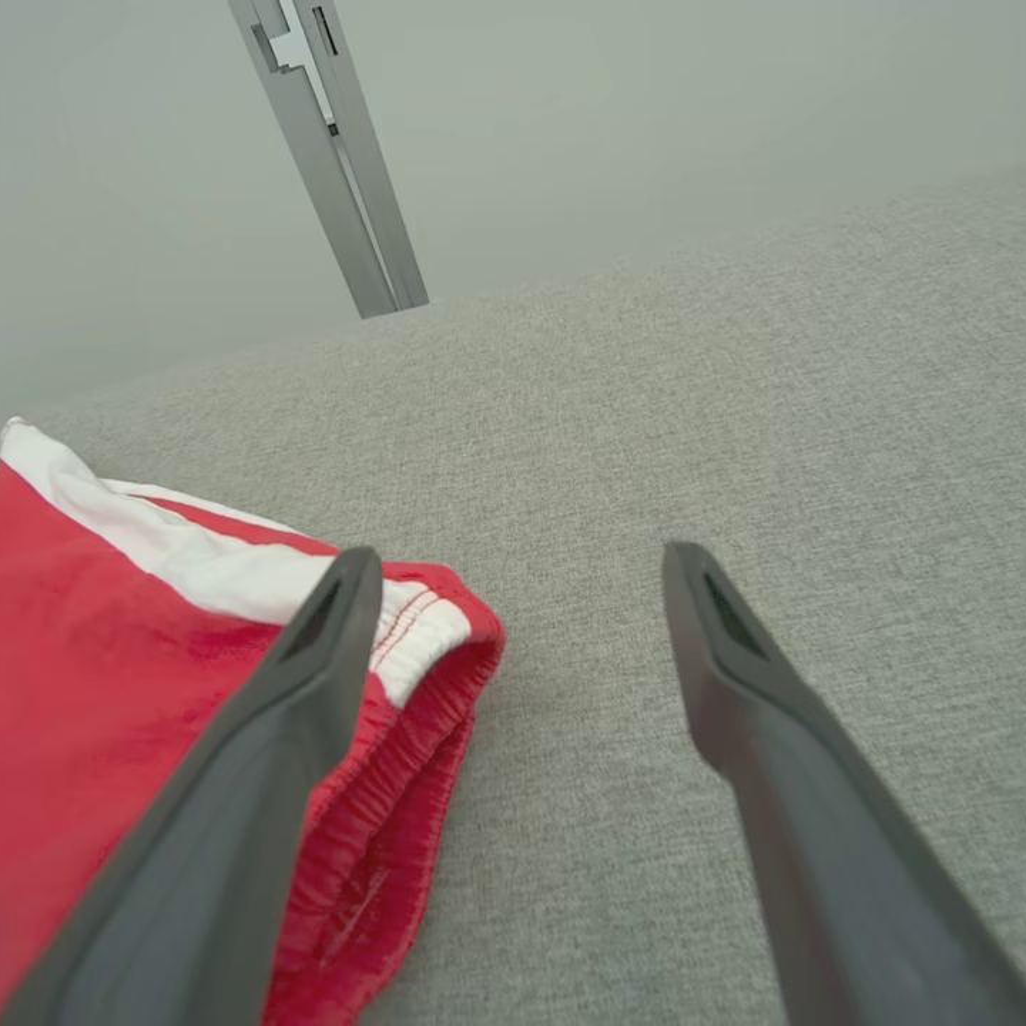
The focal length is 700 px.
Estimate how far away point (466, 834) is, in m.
0.168
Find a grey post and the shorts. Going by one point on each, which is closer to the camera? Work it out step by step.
Grey post: at (331, 156), depth ≈ 62.3 cm
Shorts: at (12, 686), depth ≈ 20.9 cm
Comparison: 20.9 < 62.3
Closer to the camera: shorts
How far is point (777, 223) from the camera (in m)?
0.388
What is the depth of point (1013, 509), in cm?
19.8
